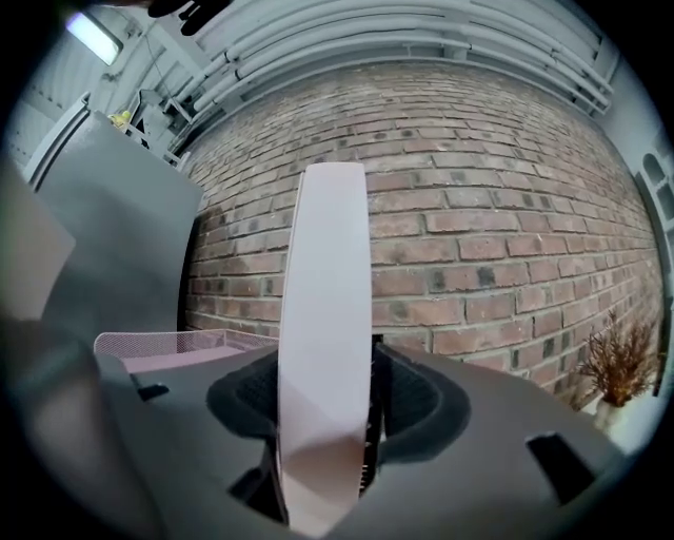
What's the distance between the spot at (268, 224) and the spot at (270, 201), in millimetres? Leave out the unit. 74
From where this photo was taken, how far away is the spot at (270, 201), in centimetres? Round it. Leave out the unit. 42
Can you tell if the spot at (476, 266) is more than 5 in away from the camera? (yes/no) yes
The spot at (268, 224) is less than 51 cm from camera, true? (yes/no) yes
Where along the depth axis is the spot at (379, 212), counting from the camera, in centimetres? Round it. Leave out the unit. 32
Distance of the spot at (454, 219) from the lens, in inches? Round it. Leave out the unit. 11
